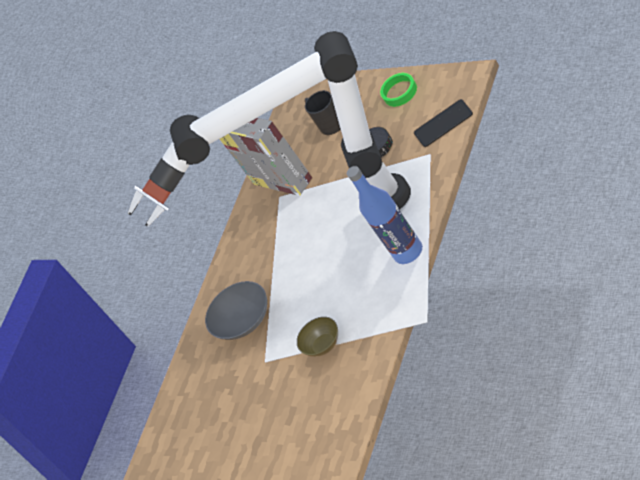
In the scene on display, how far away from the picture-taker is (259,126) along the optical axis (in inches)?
178.01

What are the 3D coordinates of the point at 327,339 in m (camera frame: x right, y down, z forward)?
(0.017, 0.229, 4.303)

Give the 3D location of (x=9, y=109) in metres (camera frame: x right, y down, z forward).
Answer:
(-1.157, -0.486, 6.981)

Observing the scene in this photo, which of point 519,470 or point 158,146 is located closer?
point 519,470

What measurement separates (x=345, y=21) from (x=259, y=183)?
1802 millimetres

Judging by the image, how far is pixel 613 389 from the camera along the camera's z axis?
16.272ft

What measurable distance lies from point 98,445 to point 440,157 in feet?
5.71

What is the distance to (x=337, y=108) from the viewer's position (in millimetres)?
4253

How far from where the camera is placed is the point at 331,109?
468.5 cm

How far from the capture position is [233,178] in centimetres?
616.9

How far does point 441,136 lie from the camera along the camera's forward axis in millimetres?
4546

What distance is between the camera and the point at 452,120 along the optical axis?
4.55m

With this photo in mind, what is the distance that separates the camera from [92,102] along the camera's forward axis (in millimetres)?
6774

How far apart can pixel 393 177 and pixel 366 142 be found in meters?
0.19

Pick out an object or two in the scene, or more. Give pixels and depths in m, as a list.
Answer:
- box (267,157): 4.553 m
- bowl (236,310): 4.498 m

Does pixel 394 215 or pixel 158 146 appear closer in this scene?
pixel 394 215

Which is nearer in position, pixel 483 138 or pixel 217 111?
pixel 217 111

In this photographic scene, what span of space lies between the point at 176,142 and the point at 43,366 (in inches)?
56.59
